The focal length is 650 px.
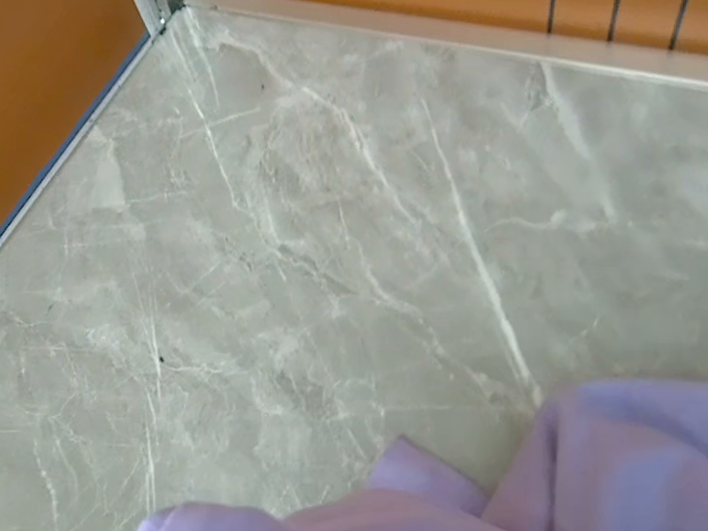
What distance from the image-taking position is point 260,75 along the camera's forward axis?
1.688 feet

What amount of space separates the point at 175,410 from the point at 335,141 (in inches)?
8.07

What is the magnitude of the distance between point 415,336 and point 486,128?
0.472 ft

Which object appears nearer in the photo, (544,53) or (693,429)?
(693,429)

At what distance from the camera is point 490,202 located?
0.419 metres

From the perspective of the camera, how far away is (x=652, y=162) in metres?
0.419

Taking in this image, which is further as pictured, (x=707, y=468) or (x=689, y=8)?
(x=689, y=8)

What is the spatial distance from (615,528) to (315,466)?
13.8 centimetres

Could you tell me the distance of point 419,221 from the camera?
0.420 m

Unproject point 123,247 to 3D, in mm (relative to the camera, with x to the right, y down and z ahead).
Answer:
(-166, -13, 446)

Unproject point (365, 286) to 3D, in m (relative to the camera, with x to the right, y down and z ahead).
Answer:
(0.003, 0.013, 0.400)

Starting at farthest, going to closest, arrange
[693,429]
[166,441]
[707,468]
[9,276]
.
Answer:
[9,276] > [166,441] > [693,429] > [707,468]

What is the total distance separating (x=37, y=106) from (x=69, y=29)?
70 millimetres

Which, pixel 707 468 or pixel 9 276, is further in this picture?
pixel 9 276

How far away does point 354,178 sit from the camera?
0.447m

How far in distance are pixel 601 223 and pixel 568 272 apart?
33 mm

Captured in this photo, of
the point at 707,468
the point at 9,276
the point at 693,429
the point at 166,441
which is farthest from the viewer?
the point at 9,276

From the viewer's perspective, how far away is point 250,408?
0.366m

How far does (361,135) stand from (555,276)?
0.156 metres

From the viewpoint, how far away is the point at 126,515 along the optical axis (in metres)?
0.339

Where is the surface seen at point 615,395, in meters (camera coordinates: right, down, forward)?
(0.111, 0.056, 0.320)

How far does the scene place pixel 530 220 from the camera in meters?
0.410

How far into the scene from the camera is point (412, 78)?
486mm
